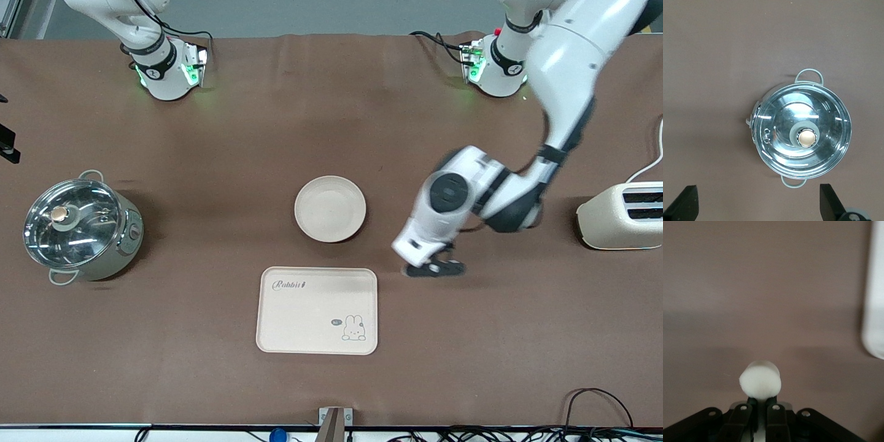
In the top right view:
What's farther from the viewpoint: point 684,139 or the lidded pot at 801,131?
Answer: point 684,139
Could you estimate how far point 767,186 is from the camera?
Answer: 655 millimeters
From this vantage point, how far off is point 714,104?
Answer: 619 millimeters
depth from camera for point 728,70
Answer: 608 millimeters
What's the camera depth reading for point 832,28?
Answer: 605 millimeters
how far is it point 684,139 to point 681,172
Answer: 105 millimeters
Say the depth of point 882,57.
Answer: 620 millimeters
